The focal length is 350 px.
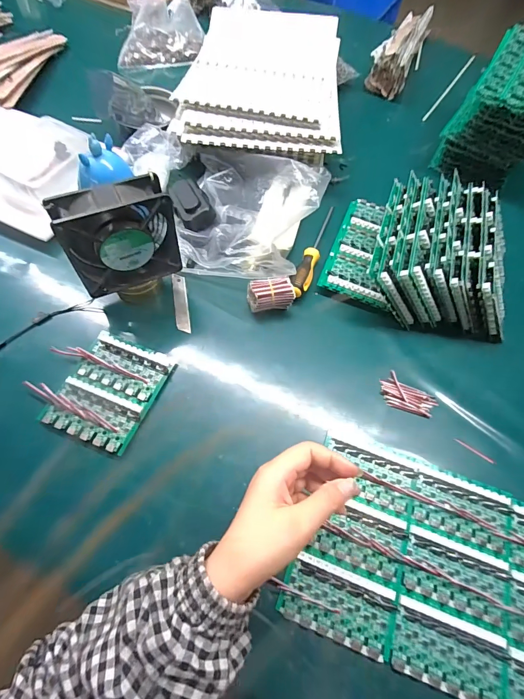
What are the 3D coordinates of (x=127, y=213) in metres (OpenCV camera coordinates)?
(-0.153, -0.154, 0.401)

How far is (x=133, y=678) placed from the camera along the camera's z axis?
0.796 ft

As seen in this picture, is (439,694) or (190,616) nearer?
(190,616)

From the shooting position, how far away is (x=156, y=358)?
435 mm

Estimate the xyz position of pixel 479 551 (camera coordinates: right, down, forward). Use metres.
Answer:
(0.219, 0.204, 0.357)

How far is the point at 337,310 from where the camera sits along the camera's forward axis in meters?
0.49

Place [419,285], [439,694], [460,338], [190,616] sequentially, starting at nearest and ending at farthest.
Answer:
1. [190,616]
2. [439,694]
3. [419,285]
4. [460,338]

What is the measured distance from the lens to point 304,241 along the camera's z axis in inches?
21.52

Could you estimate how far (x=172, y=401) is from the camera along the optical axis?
1.370ft

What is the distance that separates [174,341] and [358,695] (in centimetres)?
39.3

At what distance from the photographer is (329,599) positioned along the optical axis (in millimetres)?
332

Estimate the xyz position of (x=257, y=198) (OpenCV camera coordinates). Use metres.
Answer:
(-0.007, -0.237, 0.554)

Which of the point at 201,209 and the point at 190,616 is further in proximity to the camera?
the point at 201,209

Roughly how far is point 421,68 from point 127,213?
75.0 cm

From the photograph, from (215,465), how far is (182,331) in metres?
0.18

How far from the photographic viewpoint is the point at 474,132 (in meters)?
0.56

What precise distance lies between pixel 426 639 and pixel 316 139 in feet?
2.06

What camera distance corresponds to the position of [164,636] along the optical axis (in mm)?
236

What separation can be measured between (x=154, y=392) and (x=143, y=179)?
0.24 metres

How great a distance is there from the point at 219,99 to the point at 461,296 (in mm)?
458

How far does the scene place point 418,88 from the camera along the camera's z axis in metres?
0.73

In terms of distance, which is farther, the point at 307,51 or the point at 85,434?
the point at 307,51

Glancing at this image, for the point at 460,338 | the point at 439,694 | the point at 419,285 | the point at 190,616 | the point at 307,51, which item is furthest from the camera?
the point at 307,51
